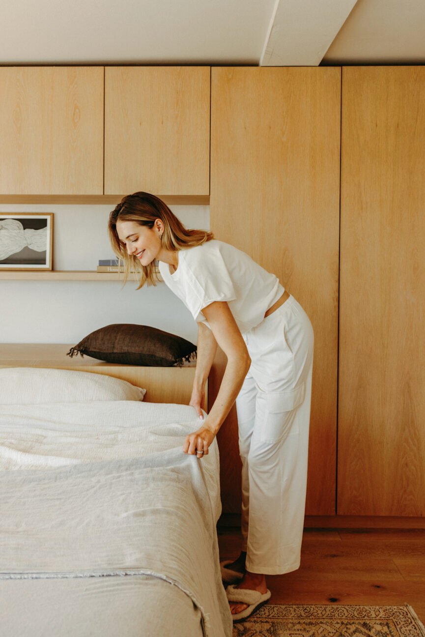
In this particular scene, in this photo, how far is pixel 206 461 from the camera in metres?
1.59

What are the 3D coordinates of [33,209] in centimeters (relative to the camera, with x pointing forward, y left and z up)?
(291, 101, 62)

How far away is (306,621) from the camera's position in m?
1.83

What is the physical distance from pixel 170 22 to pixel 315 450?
205 centimetres

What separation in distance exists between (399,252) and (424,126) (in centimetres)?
61

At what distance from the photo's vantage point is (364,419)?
255 cm

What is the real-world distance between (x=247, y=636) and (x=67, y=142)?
2.25m

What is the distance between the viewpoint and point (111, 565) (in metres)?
0.96

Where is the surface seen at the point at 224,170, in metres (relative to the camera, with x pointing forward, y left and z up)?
(2.50, -0.06, 0.72)

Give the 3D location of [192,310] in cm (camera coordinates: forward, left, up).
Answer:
(156, 6, 2)

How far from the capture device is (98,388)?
211 cm

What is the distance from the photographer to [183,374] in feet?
7.86

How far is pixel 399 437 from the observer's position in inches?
101

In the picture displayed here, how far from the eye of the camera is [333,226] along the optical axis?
2510 mm

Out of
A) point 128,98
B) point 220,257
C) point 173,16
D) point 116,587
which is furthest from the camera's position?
point 128,98

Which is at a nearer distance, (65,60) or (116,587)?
(116,587)

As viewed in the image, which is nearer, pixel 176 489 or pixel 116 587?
pixel 116 587

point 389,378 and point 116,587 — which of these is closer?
point 116,587

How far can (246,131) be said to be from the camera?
2.49 meters

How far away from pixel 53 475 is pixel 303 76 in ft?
6.93

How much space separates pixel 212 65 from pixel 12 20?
3.12 ft

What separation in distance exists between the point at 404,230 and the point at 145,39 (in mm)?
1497

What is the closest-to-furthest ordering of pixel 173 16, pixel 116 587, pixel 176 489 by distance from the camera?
pixel 116 587
pixel 176 489
pixel 173 16
